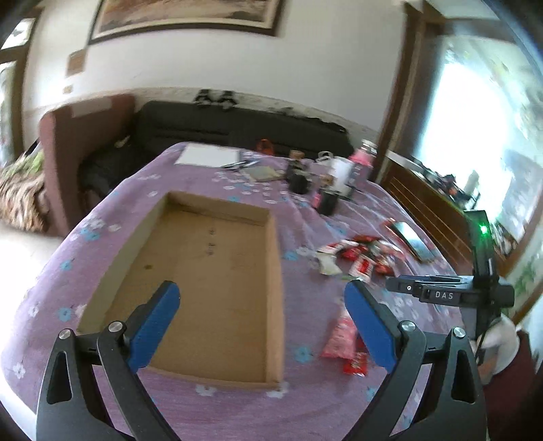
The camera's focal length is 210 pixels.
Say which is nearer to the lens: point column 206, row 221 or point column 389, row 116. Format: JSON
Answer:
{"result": "point column 206, row 221"}
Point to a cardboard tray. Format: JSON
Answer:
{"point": [204, 278]}
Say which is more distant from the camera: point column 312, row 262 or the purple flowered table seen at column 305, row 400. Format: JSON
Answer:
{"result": "point column 312, row 262"}
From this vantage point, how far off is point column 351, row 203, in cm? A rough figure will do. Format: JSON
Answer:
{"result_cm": 56}
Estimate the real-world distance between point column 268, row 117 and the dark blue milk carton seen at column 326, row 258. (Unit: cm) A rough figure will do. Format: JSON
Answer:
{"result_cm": null}
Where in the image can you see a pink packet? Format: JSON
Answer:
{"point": [339, 339]}
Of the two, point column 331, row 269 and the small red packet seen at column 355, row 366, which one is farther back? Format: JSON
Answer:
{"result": "point column 331, row 269"}
